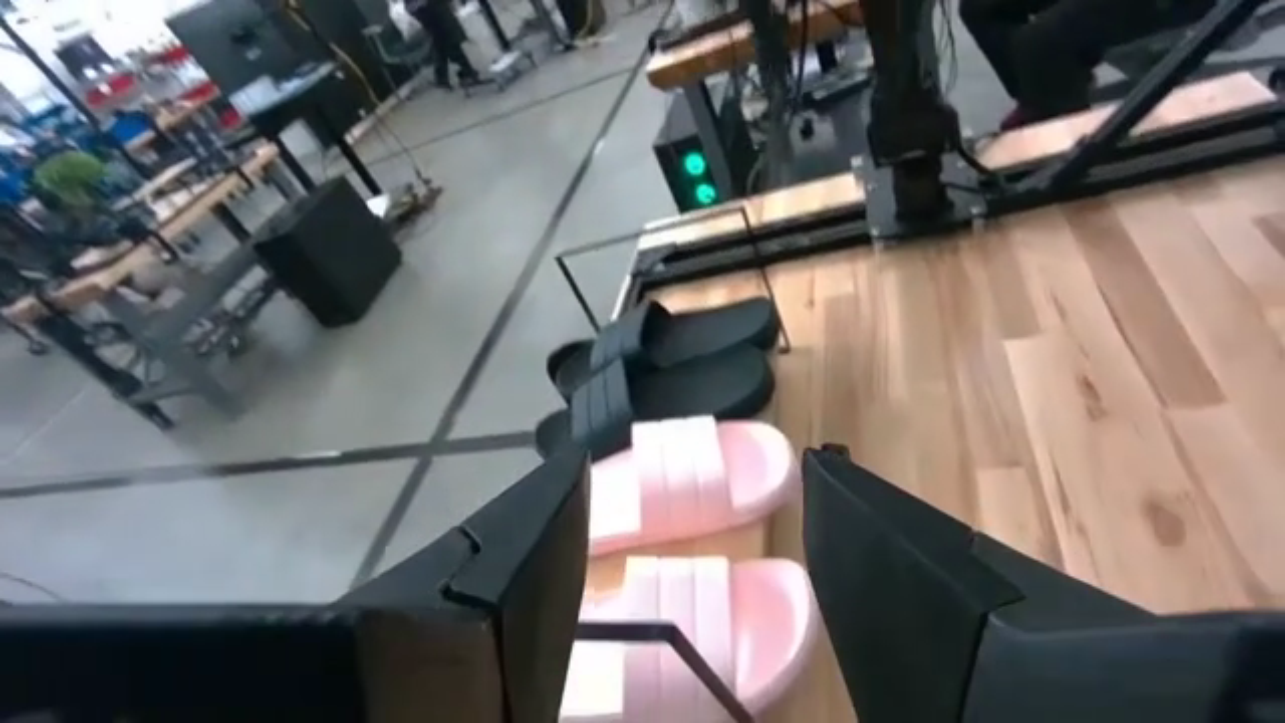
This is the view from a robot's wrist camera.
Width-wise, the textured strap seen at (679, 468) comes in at 65 mm.
